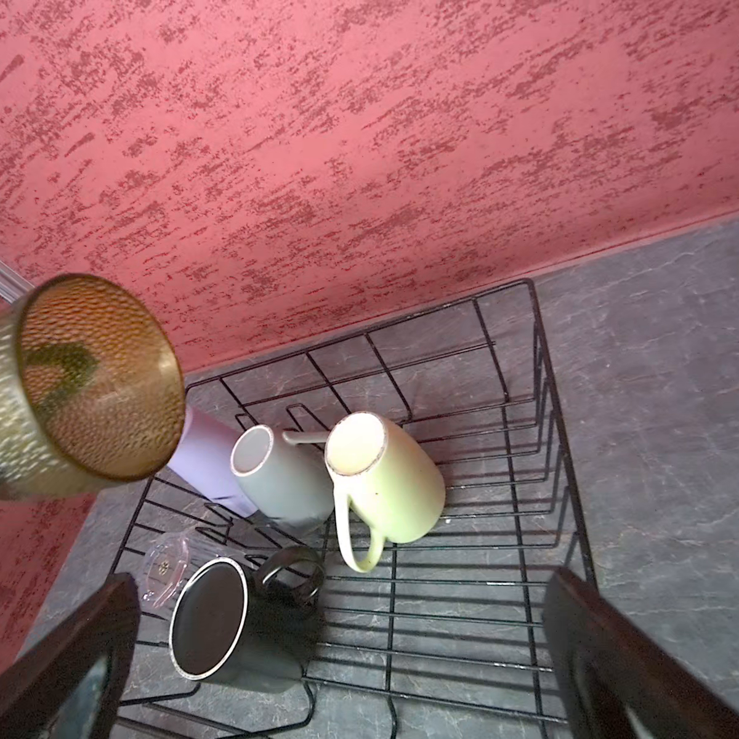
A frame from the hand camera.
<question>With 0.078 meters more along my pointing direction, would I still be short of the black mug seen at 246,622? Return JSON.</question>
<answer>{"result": true}</answer>
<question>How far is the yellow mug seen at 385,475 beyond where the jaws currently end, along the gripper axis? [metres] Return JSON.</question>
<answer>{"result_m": 0.19}</answer>
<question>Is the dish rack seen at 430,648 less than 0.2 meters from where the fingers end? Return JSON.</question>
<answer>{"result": false}</answer>
